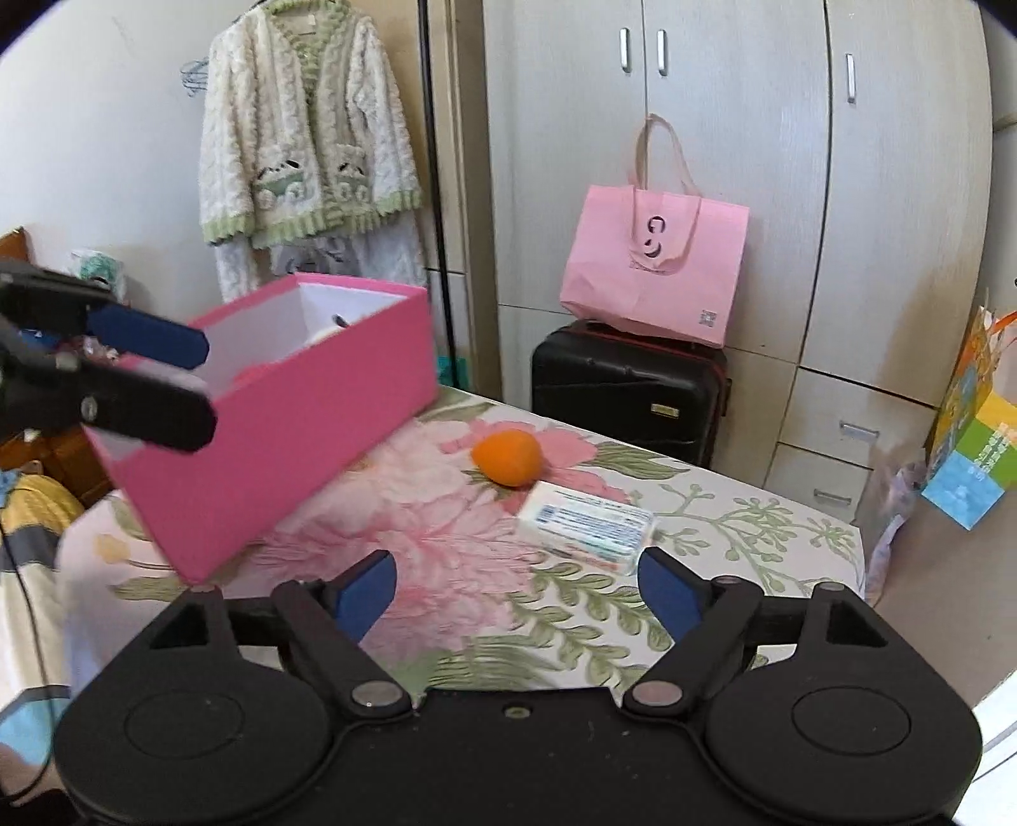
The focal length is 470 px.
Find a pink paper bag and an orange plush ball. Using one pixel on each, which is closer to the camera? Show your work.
Pink paper bag: at (655, 274), depth ≈ 76.0 cm
Orange plush ball: at (509, 466), depth ≈ 32.7 cm
Depths: 32.7 < 76.0
Closer: orange plush ball
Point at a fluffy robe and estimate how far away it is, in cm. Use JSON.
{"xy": [306, 128], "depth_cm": 81.9}
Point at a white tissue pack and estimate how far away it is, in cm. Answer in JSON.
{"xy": [588, 525], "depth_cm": 27.8}
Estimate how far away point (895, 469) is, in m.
0.764
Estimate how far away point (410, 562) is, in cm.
28.6
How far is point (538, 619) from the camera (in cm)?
25.0
